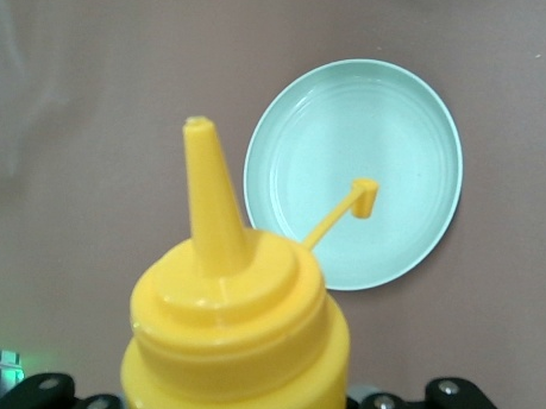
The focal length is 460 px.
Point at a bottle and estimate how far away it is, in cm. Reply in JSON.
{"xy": [231, 372], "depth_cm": 8.3}
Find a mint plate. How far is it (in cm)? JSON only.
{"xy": [391, 144], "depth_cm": 39.9}
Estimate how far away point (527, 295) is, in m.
0.344
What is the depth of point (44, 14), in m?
0.654
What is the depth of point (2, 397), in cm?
9.9
